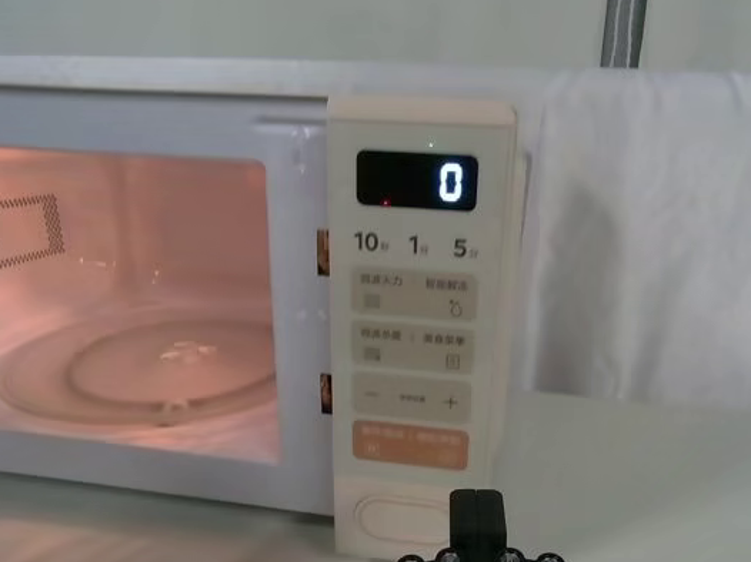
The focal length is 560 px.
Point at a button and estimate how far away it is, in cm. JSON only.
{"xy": [383, 395], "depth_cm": 27.0}
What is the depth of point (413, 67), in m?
0.57
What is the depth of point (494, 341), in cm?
25.5
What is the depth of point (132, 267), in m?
0.58
